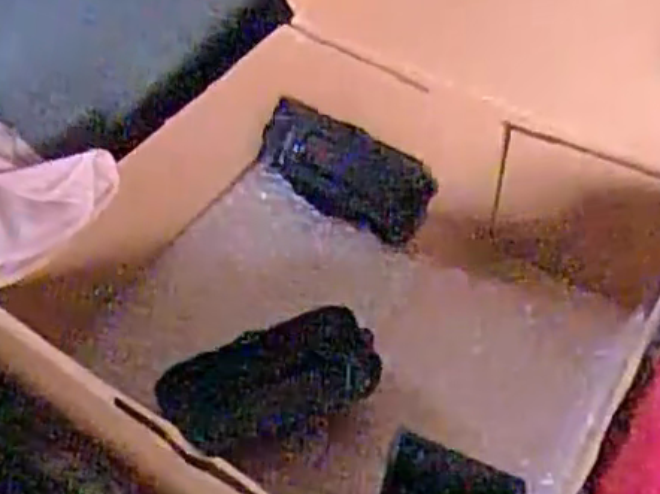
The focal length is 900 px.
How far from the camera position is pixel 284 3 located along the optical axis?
528mm

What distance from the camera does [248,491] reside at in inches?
13.81

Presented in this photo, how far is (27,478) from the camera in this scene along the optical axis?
402mm

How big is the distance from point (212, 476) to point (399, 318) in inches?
8.07

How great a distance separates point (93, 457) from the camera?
0.40 m

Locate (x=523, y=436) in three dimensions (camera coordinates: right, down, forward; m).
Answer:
(0.098, 0.096, 0.491)

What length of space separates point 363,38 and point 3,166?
0.23 meters

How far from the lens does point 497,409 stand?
0.50 meters

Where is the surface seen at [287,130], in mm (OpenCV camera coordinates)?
(-28, -76, 579)

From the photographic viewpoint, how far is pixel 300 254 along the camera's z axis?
548 millimetres

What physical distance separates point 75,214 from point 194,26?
0.764 feet

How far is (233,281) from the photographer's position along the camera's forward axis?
539 mm

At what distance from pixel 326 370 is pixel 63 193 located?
161 millimetres

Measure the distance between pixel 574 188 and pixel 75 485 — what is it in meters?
0.30

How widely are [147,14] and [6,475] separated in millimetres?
349

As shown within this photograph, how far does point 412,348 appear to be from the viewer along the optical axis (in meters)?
0.52

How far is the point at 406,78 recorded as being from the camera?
53.5 centimetres

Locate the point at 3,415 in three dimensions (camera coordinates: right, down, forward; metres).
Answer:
(-0.147, 0.076, 0.399)
